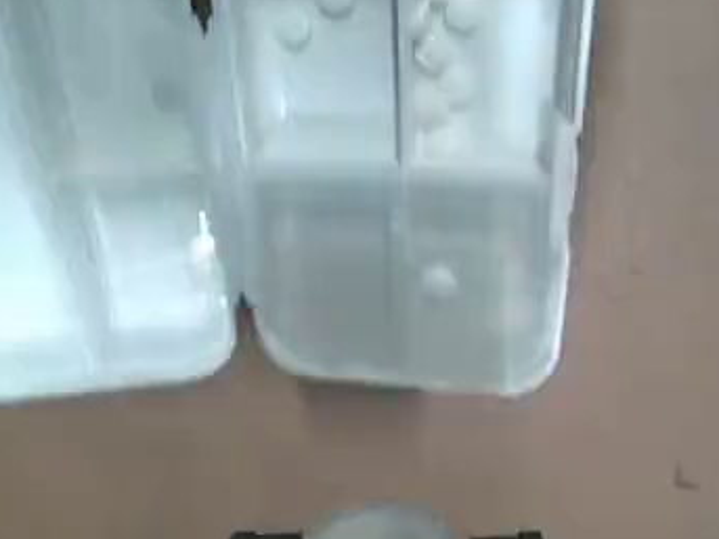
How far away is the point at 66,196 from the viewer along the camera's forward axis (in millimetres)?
190

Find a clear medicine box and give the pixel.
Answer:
(397, 141)

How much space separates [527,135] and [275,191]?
2.25 inches

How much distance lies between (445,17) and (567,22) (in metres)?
0.02

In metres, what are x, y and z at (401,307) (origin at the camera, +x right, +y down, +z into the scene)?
(0.010, 0.009, 0.194)

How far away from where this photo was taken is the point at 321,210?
0.19m

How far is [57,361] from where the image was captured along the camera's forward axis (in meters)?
0.21

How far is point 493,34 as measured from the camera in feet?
0.54

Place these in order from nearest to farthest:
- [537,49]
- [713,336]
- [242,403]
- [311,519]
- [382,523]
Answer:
[382,523] → [537,49] → [713,336] → [242,403] → [311,519]

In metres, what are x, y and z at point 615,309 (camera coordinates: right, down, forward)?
(0.069, 0.011, 0.214)

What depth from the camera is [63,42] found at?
0.17 m

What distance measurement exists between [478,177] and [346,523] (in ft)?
0.26

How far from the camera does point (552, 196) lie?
17.1 centimetres

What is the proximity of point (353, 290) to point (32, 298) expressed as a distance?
7.7 cm

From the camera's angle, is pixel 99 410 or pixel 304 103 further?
pixel 99 410

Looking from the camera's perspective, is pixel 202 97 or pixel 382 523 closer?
pixel 382 523

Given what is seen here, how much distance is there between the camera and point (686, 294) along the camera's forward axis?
0.691 feet

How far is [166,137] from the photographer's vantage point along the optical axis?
183mm
